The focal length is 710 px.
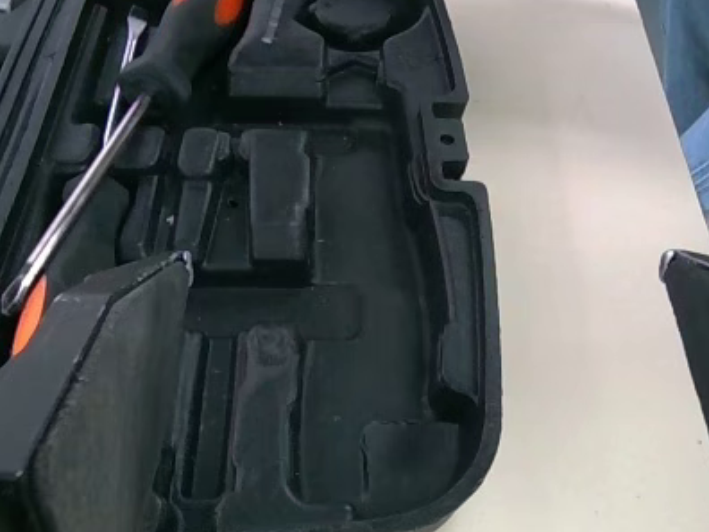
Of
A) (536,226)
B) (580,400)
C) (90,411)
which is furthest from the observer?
(536,226)

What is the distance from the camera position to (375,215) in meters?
0.232

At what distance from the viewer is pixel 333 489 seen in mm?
175

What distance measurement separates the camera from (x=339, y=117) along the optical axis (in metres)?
0.256

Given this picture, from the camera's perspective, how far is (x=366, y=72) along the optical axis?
26.4cm

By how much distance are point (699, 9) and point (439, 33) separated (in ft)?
2.397

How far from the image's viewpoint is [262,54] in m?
0.255

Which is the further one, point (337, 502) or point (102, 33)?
point (102, 33)

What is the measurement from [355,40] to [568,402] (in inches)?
6.23

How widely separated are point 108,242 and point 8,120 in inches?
2.25

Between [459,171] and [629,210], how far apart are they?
0.226 ft

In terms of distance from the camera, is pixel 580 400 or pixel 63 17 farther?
pixel 63 17

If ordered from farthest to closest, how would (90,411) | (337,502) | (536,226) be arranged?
(536,226) > (337,502) > (90,411)

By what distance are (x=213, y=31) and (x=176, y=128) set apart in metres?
0.046

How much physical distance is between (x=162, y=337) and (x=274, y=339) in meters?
0.100

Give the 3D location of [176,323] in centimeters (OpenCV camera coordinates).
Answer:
(-2.5, 0.8, 10.0)

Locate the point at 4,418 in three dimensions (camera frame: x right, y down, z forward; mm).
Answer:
(-31, 13, 63)

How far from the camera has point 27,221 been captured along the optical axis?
0.208 metres

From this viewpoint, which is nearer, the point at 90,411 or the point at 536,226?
the point at 90,411

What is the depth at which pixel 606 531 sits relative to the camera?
0.598 ft

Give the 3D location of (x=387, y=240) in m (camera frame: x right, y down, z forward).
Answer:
(0.010, -0.008, 0.226)

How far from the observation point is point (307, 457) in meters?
0.180

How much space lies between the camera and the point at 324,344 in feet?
0.670
